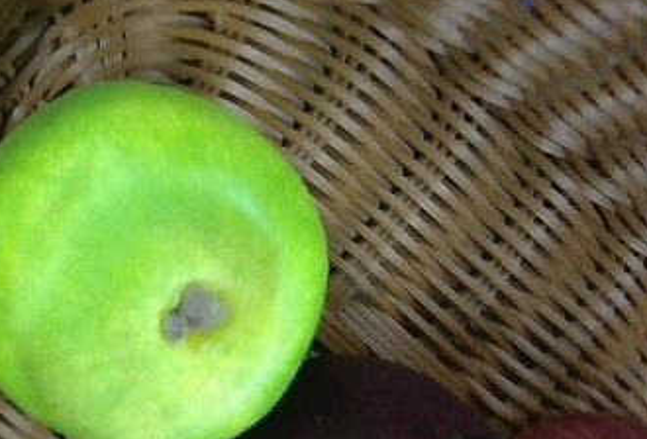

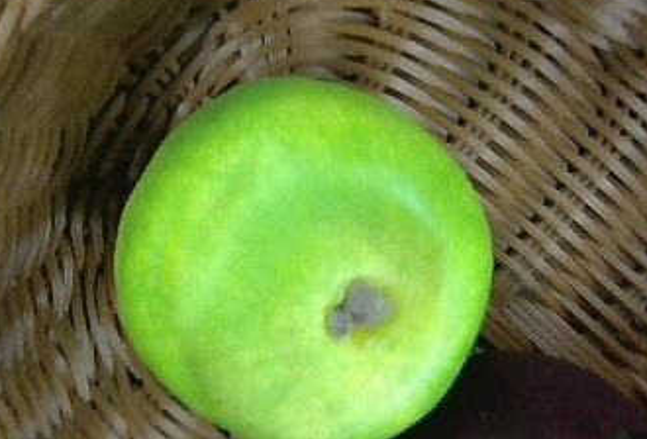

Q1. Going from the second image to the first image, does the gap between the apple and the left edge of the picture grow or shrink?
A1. shrink

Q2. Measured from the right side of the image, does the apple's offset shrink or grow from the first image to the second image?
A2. shrink

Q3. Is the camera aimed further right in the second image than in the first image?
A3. no

